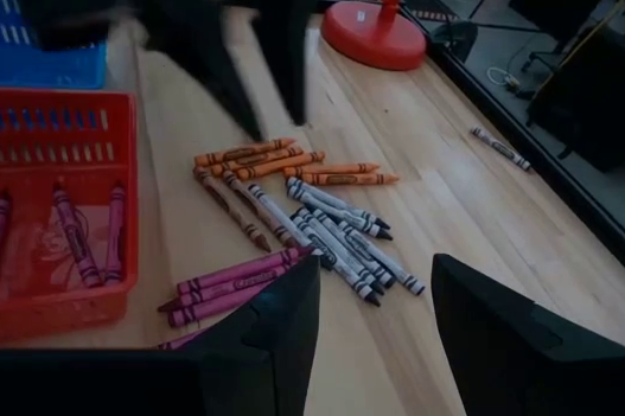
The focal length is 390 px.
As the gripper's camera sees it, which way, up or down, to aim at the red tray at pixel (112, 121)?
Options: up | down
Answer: up
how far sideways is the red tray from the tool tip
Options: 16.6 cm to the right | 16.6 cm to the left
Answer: 16.6 cm to the left
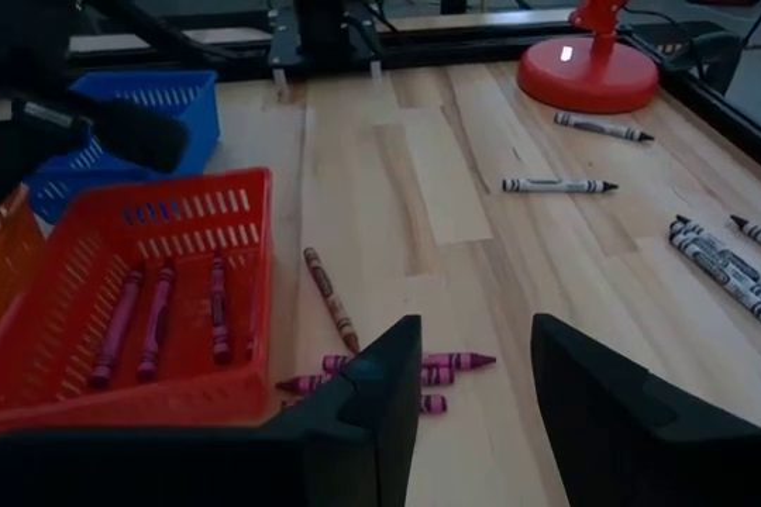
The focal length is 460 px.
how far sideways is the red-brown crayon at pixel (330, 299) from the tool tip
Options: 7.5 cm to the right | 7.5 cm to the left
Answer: 7.5 cm to the left
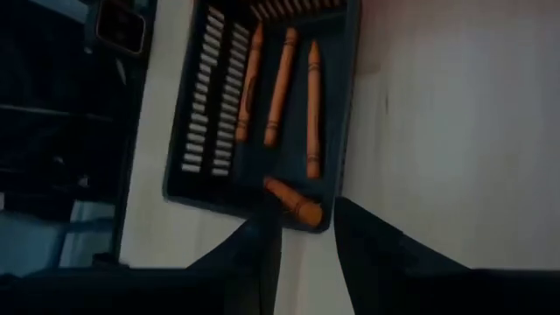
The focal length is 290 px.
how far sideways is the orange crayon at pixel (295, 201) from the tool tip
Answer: 0.5 cm to the left
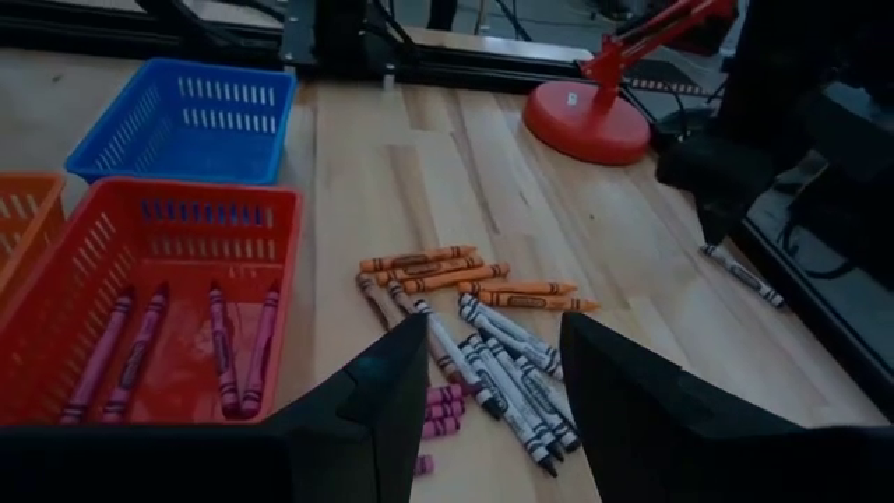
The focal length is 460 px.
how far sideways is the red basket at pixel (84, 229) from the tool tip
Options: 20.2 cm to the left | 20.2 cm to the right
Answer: 20.2 cm to the left
